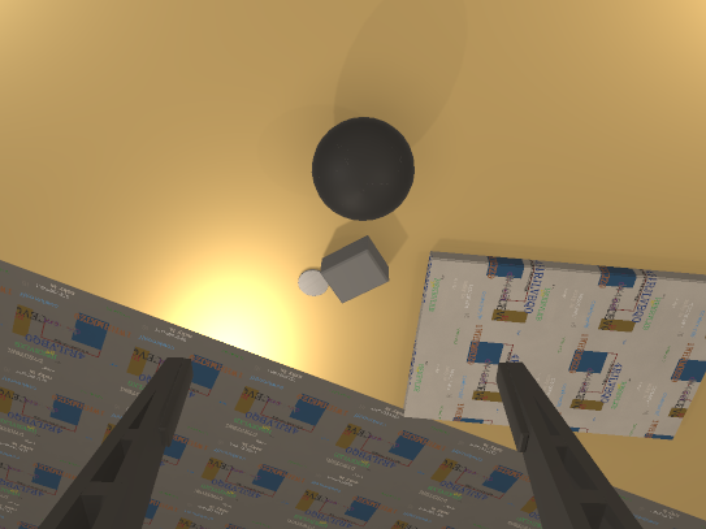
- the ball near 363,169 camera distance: 14.6 inches
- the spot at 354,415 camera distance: 60.2 inches
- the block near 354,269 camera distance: 17.8 inches
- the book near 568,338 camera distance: 19.4 inches
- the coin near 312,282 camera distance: 19.0 inches
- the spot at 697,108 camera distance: 16.2 inches
